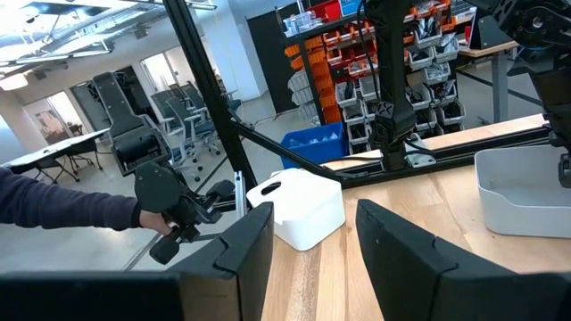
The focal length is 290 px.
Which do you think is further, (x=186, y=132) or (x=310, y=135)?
(x=186, y=132)

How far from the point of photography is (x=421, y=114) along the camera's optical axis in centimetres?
221.3

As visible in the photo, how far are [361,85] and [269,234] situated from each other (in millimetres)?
2355

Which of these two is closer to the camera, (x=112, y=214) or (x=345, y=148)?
(x=112, y=214)

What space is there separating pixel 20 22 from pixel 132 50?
1.385 m

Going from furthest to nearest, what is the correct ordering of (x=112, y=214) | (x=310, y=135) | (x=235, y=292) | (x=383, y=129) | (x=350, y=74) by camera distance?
(x=310, y=135) → (x=350, y=74) → (x=383, y=129) → (x=112, y=214) → (x=235, y=292)

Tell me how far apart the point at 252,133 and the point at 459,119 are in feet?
6.687

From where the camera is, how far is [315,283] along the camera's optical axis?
465 mm

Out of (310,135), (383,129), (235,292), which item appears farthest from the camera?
(310,135)

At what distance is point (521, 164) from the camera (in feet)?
1.588

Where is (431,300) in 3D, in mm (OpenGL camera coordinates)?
(31, -29, -61)

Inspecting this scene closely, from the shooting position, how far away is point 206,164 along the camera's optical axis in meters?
3.764

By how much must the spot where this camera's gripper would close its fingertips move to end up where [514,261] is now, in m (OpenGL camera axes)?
(0.299, -0.117, -0.281)

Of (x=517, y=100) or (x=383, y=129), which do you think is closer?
(x=383, y=129)

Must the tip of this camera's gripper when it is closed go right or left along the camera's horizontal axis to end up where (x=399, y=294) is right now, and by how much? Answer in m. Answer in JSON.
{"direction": "right", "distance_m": 0.018}

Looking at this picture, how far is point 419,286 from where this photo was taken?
0.212ft

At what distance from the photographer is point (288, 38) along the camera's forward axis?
8.510ft

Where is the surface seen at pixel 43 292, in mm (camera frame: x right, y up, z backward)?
(-30, -16, -35)

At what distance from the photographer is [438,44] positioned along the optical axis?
1974 mm

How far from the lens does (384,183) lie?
2.199 ft

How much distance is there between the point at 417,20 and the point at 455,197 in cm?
184.0

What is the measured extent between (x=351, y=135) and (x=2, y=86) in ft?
18.206

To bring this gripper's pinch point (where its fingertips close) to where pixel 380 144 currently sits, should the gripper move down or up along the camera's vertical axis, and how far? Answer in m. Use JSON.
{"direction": "up", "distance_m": 0.058}

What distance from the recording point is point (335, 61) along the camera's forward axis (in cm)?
235.4

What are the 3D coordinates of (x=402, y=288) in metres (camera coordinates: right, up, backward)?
(0.029, -0.032, -0.072)

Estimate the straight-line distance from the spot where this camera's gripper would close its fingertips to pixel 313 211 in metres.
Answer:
0.422

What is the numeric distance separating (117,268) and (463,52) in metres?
3.053
